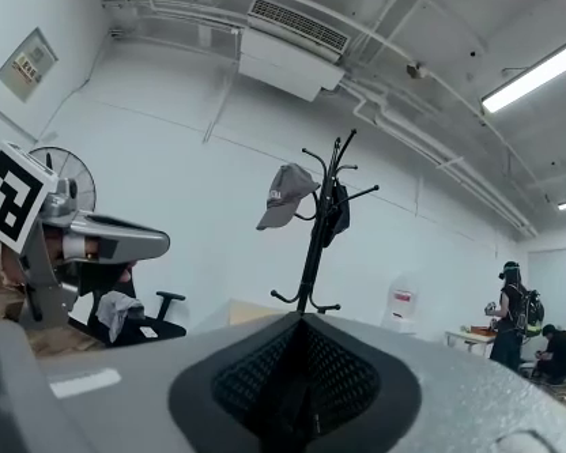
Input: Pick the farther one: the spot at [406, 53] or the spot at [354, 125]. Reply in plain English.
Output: Farther: the spot at [354, 125]
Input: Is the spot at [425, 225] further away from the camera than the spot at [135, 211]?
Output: yes
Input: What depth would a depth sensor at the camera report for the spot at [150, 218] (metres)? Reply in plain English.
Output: Estimated at 1.61 metres.
